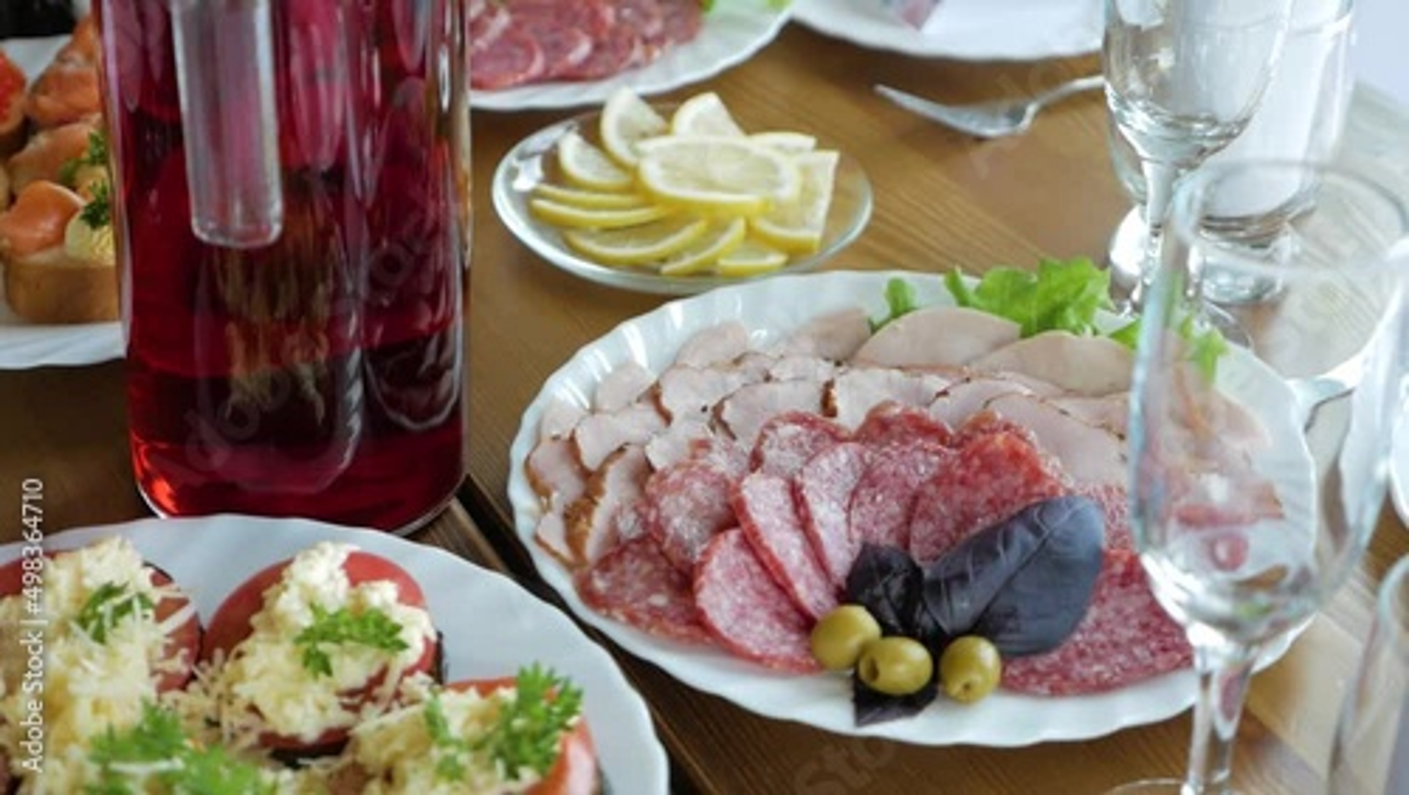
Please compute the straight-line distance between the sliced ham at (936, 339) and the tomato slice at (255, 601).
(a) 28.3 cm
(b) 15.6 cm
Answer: a
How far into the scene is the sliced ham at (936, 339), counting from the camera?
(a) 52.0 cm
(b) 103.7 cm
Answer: b
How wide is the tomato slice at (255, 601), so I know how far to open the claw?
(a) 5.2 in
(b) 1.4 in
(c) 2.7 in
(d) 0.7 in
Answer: c
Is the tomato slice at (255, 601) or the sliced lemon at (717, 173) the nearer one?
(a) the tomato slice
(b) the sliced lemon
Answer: a
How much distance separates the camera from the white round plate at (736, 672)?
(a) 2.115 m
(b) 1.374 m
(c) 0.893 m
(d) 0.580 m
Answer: c
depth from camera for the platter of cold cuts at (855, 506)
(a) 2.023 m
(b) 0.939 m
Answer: b
